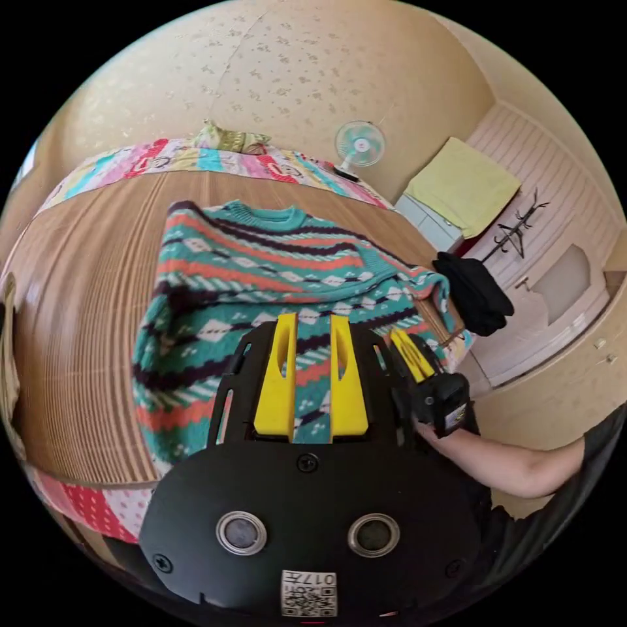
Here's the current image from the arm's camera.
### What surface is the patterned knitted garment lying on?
It is lying on a brown striped mat that covers a bed.

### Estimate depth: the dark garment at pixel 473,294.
663 millimeters.

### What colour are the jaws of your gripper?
The jaws of your gripper are yellow.

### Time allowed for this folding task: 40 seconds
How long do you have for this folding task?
You have 40 seconds for this folding task.

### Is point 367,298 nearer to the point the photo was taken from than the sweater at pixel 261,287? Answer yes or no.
No.

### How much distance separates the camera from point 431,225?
1908 millimeters.

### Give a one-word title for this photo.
Laundry

